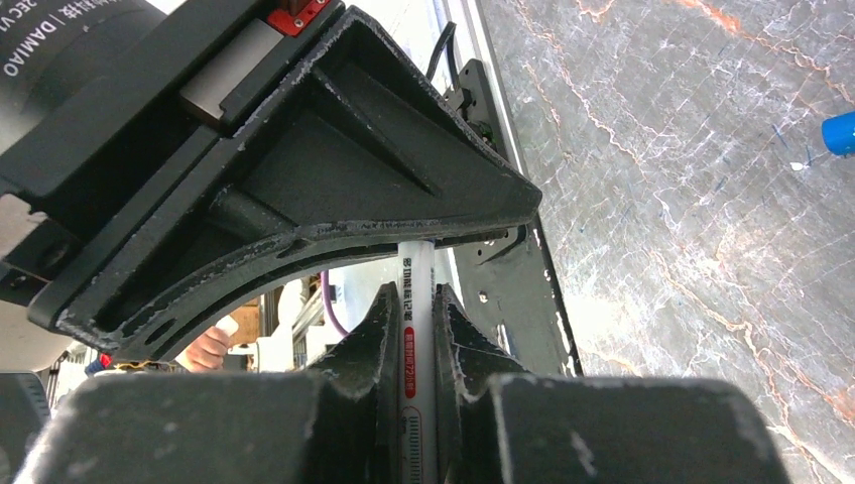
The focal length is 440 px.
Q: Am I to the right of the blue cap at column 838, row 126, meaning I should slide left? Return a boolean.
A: false
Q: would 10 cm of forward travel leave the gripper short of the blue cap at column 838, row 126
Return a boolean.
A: false
